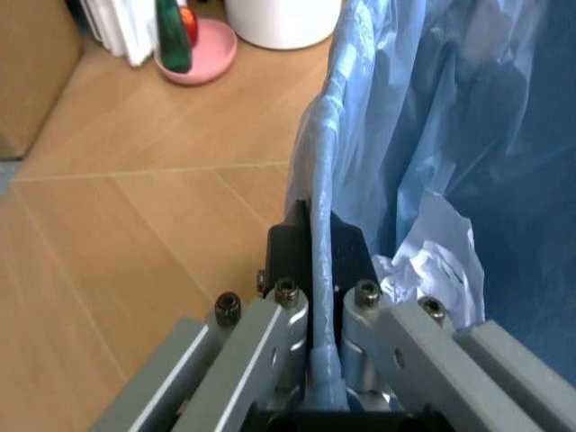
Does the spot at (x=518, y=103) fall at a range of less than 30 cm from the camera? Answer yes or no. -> yes
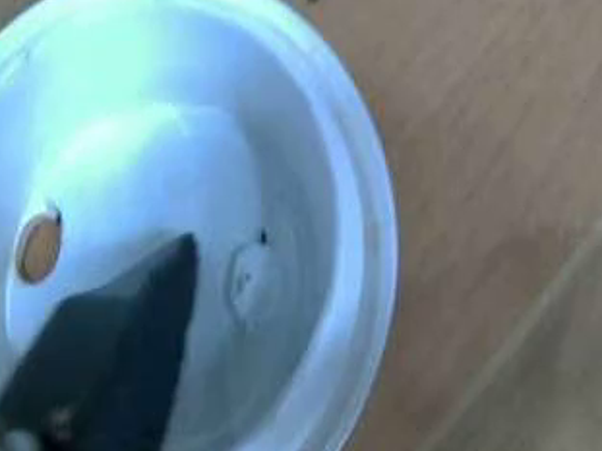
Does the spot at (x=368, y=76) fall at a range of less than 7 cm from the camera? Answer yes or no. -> no
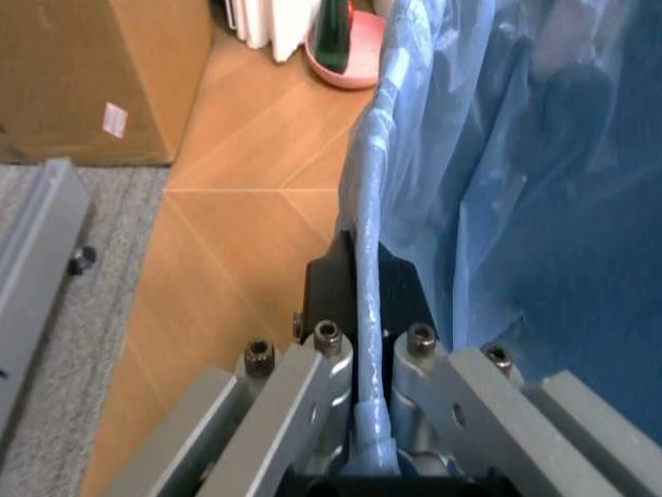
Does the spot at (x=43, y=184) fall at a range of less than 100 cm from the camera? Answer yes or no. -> yes
